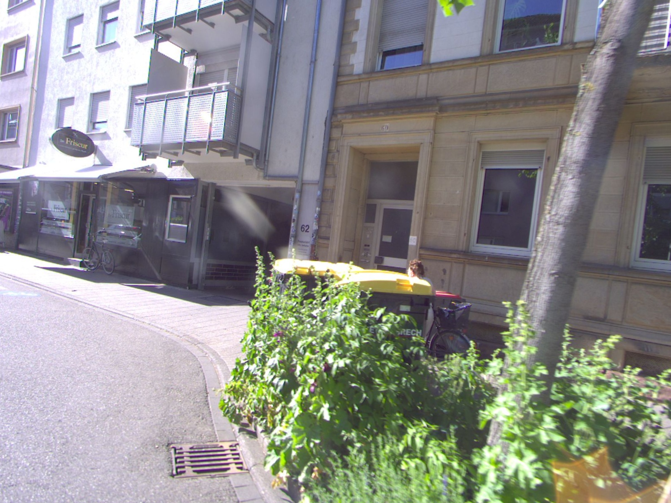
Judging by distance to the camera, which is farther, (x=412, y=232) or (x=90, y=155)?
(x=90, y=155)

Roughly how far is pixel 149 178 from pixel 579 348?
11858mm

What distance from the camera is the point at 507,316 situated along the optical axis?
6.55 meters

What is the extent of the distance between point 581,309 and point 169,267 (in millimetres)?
10825

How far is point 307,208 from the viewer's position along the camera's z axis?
8884 mm

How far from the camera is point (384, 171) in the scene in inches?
345

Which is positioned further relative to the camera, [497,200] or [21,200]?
[21,200]

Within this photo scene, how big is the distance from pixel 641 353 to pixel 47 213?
18185 mm

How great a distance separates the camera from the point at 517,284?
21.4 feet

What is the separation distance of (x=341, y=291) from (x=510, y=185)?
31.4 ft

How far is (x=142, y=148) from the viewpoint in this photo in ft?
33.2

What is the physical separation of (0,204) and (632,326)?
75.5 feet

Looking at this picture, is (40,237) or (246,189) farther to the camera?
(40,237)

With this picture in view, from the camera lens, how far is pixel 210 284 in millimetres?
11341

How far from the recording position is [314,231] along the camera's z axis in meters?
8.53

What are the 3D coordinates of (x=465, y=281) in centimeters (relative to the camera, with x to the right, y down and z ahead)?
(220, 50, 699)

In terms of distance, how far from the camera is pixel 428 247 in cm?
737

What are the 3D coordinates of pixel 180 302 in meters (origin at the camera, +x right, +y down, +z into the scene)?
(-3.43, 1.08, 9.20)

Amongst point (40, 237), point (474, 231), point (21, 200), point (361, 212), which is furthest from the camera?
point (21, 200)

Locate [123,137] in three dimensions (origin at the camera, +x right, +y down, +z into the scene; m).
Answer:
(-6.49, -3.35, 12.82)

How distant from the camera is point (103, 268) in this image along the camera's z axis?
12.2 metres

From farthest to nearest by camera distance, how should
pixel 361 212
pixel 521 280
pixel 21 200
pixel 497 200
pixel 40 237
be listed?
pixel 21 200 > pixel 40 237 > pixel 497 200 > pixel 361 212 > pixel 521 280

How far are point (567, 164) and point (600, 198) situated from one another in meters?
0.24
